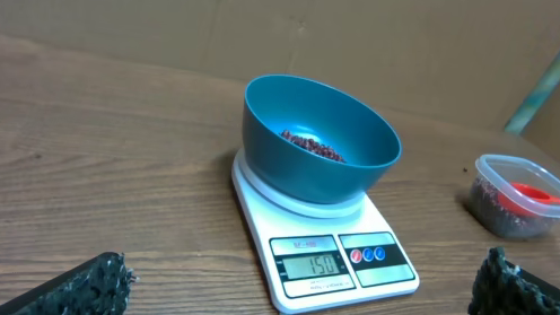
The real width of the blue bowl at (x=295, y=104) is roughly 5.3 in.
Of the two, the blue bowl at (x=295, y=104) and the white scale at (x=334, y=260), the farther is the blue bowl.
